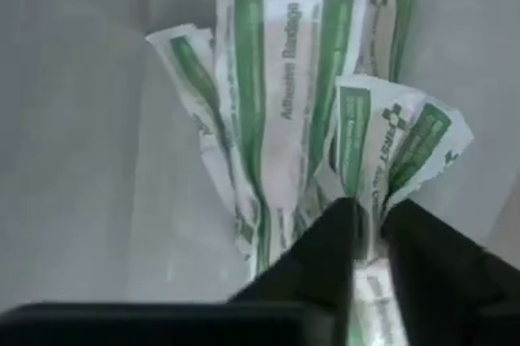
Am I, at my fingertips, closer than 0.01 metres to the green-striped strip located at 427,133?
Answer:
No
